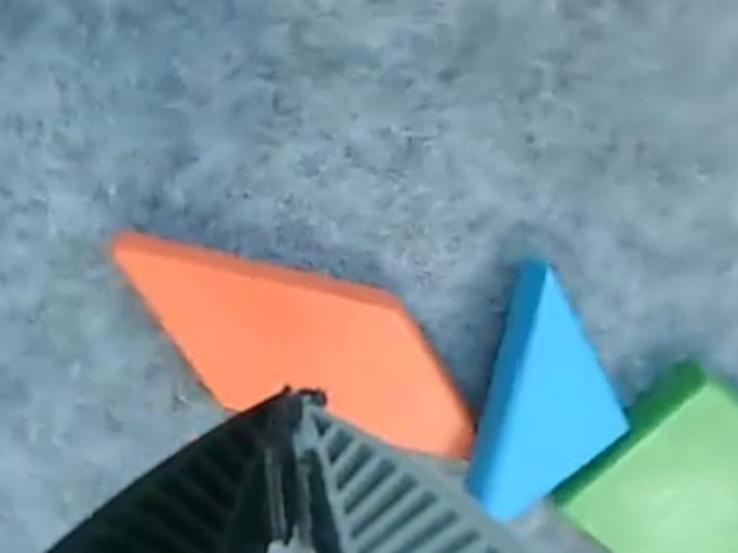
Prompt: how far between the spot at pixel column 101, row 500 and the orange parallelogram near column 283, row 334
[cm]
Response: 5.4 cm

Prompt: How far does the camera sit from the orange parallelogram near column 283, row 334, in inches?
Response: 5.9 in

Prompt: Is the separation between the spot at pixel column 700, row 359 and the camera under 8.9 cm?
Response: no

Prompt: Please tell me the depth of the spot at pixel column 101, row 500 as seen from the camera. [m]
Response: 0.172 m

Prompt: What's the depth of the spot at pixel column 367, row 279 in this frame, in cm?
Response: 15.5 cm

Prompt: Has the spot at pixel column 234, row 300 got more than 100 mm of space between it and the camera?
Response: yes

